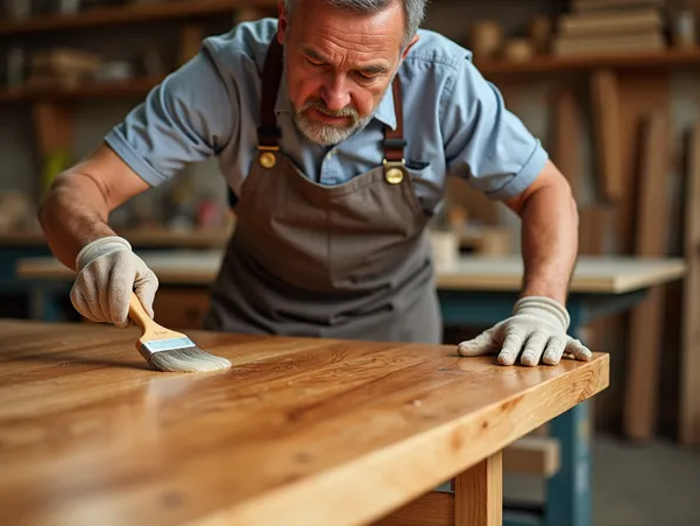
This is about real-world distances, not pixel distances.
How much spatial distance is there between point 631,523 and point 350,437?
2650 mm

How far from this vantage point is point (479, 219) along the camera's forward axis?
16.3ft

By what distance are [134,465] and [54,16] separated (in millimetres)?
5544

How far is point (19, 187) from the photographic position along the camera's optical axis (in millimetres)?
6296

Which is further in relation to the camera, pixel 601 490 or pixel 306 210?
pixel 601 490

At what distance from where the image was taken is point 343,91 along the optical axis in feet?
5.12

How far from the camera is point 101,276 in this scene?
55.2 inches

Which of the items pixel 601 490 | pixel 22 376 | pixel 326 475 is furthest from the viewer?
pixel 601 490

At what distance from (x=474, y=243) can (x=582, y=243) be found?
617 millimetres

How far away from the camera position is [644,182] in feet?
15.3

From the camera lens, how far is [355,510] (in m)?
0.79

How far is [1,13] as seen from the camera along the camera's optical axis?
6190 millimetres

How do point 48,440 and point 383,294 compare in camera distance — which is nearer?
point 48,440

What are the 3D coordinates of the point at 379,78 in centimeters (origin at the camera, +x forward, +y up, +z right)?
(157, 30, 5)

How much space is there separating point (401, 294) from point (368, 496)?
1.31 meters

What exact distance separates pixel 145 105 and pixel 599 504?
2421 mm

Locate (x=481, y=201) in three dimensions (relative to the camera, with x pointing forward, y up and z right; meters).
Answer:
(4.98, 0.32, 0.68)

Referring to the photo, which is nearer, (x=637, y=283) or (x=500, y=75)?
(x=637, y=283)

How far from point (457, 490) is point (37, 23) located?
5.36 m

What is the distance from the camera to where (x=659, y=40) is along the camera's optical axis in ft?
14.6

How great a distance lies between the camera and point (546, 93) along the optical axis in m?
4.90

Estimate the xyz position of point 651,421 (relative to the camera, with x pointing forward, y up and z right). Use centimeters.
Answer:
(462, -76, 144)

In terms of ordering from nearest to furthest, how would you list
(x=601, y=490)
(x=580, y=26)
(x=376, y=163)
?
(x=376, y=163), (x=601, y=490), (x=580, y=26)
